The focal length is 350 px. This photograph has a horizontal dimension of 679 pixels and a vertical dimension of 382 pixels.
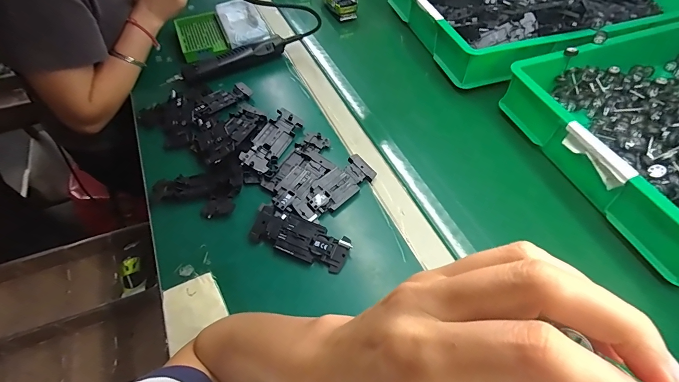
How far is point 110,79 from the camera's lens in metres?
0.592

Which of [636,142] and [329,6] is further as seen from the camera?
[329,6]

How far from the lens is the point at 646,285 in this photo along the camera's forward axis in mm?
433

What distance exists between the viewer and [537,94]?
516 mm

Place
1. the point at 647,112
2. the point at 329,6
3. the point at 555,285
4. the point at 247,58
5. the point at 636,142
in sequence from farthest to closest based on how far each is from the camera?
the point at 329,6 → the point at 247,58 → the point at 647,112 → the point at 636,142 → the point at 555,285

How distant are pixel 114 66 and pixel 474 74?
0.616 m

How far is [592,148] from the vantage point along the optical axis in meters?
0.446

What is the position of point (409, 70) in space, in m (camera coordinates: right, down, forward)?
(0.149, -0.256, 0.741)

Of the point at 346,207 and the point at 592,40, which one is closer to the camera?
the point at 346,207

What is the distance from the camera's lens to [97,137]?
0.653 metres

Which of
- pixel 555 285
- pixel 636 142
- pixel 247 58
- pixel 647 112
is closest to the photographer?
pixel 555 285

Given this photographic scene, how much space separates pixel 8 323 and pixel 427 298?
802 mm

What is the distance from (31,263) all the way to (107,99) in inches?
14.33

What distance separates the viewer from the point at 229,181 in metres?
0.489

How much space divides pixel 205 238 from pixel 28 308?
1.470ft

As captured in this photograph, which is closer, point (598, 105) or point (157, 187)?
point (157, 187)

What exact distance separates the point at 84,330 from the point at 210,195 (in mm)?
388

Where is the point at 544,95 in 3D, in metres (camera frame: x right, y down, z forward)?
(0.303, -0.142, 0.517)

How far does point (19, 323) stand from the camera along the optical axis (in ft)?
1.977

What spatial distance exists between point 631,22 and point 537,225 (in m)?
0.437

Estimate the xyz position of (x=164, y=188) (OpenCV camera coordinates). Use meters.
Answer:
(-0.247, -0.003, 0.492)

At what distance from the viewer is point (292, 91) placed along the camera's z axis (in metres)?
0.622

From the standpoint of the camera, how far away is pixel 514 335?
3.75 inches
